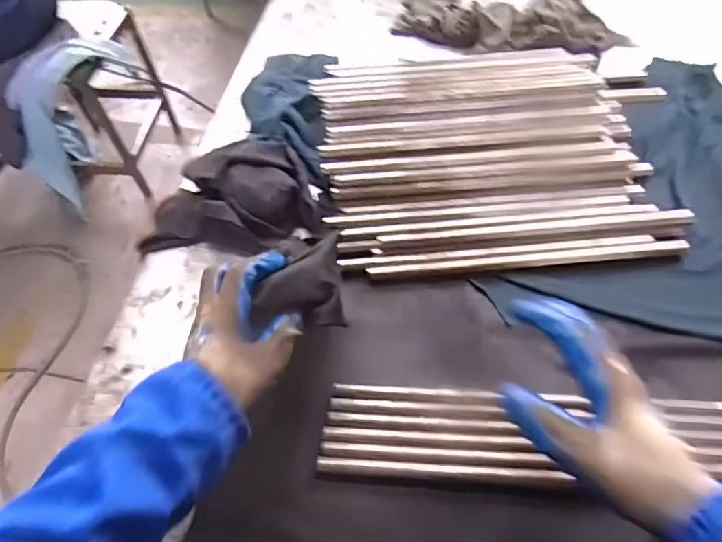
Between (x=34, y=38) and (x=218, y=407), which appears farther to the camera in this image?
(x=34, y=38)

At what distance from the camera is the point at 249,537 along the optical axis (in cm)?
41.2

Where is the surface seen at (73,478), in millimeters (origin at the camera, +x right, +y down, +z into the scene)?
(-181, 131, 304)

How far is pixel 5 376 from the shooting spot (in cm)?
133.2

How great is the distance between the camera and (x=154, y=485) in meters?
0.306

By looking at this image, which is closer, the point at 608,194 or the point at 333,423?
the point at 333,423

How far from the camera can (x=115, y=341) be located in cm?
52.4

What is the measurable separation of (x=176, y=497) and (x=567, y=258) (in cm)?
46.0

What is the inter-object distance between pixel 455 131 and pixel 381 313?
261 millimetres

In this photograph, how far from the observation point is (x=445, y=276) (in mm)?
557

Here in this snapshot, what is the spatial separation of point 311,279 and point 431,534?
238 mm

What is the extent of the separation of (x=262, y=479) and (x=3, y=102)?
1.425 metres

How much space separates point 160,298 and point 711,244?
2.043 feet

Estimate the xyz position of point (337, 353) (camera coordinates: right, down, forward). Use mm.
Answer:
(-24, 84, 500)

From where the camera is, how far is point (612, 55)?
2.611 feet

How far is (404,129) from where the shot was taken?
0.642 metres

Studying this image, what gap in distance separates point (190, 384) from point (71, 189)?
4.992ft

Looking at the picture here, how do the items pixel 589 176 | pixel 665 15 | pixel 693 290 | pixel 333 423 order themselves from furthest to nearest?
pixel 665 15 → pixel 589 176 → pixel 693 290 → pixel 333 423

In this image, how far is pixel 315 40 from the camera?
34.55 inches

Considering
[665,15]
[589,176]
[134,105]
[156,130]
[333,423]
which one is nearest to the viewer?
[333,423]

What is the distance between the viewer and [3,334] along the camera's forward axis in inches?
55.13

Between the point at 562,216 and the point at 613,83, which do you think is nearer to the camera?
the point at 562,216

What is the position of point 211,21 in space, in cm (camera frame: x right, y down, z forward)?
(-70.1, -116.3, 238.3)
